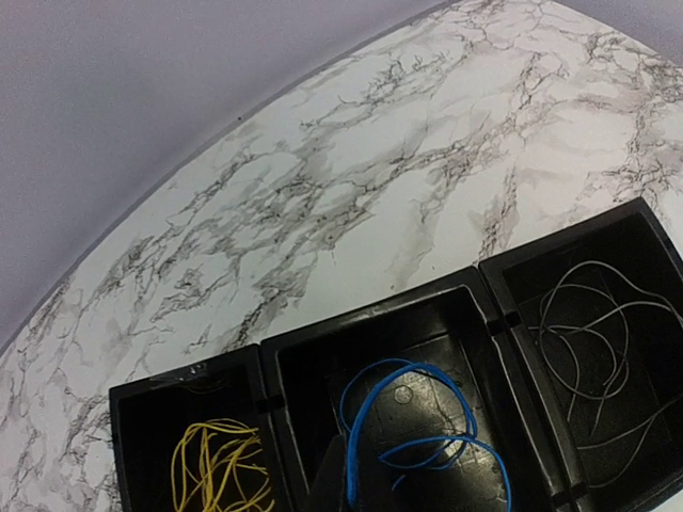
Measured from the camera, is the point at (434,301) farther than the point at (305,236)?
nope
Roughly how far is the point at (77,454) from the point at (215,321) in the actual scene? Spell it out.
twenty-two centimetres
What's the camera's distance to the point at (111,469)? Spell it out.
twenty-five centimetres
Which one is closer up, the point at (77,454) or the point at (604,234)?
the point at (604,234)
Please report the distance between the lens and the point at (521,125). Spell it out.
thirty-one centimetres
